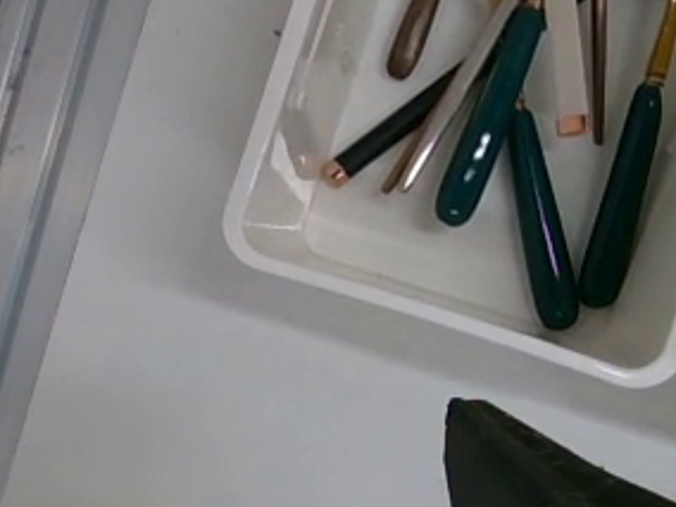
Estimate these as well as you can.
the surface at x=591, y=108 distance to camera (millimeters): 372
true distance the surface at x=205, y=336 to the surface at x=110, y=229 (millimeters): 63
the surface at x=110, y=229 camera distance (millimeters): 395
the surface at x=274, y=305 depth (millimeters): 384
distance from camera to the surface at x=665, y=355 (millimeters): 277
